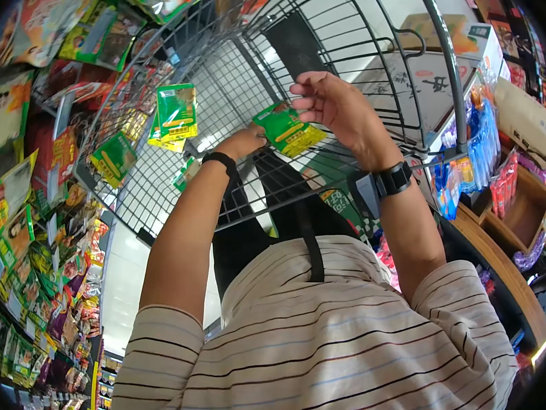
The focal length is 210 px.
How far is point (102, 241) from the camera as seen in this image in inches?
40.77

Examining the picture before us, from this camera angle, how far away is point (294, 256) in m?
0.348

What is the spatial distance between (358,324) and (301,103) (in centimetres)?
28.0

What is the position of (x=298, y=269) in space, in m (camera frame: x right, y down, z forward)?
(0.041, 0.103, 0.323)

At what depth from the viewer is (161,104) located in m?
0.510

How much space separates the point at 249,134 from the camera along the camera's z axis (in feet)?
1.485

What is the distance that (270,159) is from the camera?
617 millimetres

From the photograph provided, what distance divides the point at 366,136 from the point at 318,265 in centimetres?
20.8

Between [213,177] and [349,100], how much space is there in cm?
23.8

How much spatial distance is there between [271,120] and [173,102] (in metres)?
0.316

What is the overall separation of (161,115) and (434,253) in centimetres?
73.0

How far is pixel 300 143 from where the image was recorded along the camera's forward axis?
0.592 m

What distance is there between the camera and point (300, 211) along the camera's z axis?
442 mm

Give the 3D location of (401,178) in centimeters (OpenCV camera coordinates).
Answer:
(17.4, -3.5, 24.3)

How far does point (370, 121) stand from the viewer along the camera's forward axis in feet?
0.778

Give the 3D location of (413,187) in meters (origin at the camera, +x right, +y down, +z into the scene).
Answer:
(0.200, -0.024, 0.249)

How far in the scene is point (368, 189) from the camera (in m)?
0.256
